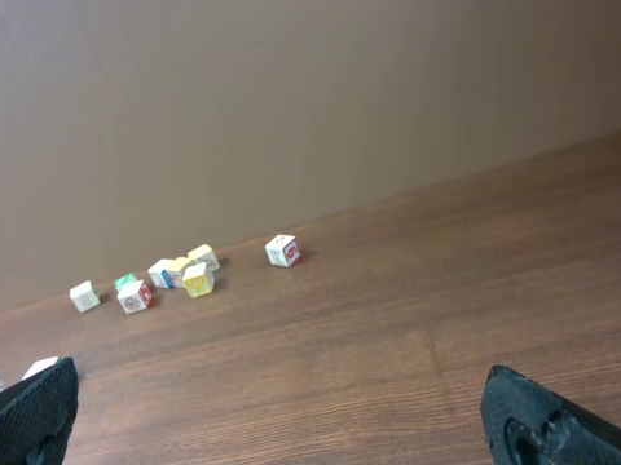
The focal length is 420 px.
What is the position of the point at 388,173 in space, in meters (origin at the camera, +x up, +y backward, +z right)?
(0.086, -0.626, 0.114)

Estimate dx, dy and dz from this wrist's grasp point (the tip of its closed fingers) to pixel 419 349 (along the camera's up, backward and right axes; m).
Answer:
(-0.062, -0.258, 0.097)

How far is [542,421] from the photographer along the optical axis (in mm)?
77

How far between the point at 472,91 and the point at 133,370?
54.9 cm

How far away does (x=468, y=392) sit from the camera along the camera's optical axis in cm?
30.4

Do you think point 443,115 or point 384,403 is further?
point 443,115

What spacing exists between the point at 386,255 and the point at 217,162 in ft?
0.91

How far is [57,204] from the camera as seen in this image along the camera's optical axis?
24.18 inches

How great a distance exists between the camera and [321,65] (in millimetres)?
554

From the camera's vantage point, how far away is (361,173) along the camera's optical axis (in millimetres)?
623

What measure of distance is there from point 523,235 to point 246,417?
335mm

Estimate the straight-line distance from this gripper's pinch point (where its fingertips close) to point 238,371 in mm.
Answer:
312

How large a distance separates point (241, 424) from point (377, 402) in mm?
109

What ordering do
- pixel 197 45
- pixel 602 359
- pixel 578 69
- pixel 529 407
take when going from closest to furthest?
1. pixel 529 407
2. pixel 602 359
3. pixel 197 45
4. pixel 578 69

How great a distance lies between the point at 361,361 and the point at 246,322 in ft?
0.48

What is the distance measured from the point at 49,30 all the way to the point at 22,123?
136 millimetres

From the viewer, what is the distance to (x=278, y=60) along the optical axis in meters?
0.55

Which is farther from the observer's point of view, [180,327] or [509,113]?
[509,113]

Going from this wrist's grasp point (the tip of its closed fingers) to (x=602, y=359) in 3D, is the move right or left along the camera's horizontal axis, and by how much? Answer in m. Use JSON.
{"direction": "right", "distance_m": 0.206}

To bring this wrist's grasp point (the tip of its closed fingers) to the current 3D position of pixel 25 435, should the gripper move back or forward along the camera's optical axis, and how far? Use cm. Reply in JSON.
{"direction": "back", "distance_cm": 2.2}

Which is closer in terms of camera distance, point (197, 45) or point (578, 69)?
point (197, 45)

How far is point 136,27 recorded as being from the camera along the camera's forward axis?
1.701ft

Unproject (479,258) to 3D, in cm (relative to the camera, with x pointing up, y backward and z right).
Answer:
(-2.7, -44.1, 17.2)

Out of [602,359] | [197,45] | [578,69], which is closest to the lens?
[602,359]

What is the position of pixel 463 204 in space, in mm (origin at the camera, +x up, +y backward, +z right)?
(36, -552, 195)

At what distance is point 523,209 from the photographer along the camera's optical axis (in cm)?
50.2

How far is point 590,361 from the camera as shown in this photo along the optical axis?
0.30 m
